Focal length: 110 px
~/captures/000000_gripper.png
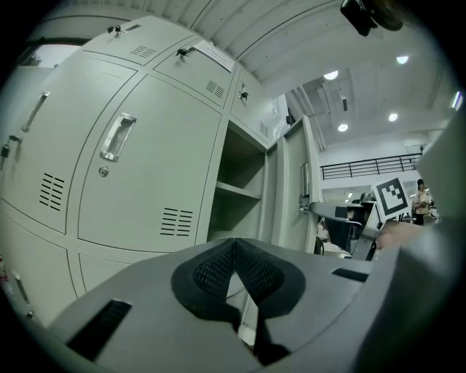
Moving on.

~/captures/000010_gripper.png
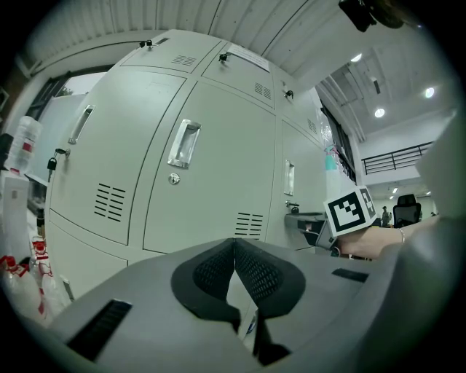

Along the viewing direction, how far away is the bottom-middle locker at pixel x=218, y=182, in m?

0.225 m.

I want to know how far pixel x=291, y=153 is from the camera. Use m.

0.323 m.

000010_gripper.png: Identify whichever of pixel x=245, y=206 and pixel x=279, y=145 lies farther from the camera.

Pixel x=279, y=145.

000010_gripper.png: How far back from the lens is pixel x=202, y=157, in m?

0.217 m.

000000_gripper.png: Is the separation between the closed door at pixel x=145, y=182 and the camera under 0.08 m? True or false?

False.

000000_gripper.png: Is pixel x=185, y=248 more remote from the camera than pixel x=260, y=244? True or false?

True.

